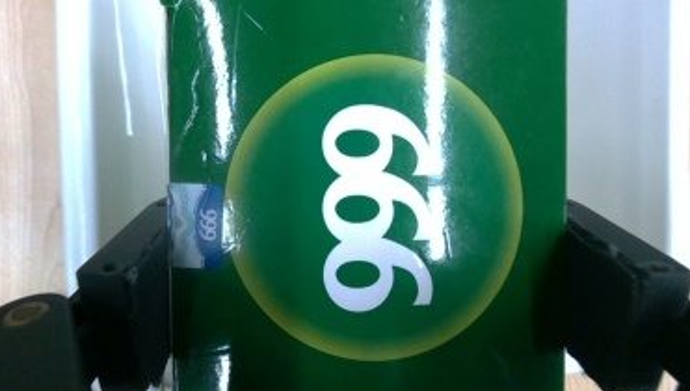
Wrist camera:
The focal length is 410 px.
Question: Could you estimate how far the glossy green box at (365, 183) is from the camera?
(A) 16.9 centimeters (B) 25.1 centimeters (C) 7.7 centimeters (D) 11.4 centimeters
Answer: (C)

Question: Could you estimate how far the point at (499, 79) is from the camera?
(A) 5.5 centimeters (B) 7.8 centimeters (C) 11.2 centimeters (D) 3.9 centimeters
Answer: (B)

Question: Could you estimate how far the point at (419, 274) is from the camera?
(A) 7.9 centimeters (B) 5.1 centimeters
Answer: (A)

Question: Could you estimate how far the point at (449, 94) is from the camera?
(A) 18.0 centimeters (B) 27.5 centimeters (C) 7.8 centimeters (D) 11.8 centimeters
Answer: (C)

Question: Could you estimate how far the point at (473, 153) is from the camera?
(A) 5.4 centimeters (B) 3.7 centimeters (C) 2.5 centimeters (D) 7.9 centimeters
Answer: (D)

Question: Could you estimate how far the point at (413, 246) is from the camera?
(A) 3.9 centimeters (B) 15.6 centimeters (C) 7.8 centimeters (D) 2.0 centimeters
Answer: (C)

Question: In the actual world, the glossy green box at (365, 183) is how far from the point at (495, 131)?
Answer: 2.7 centimeters.

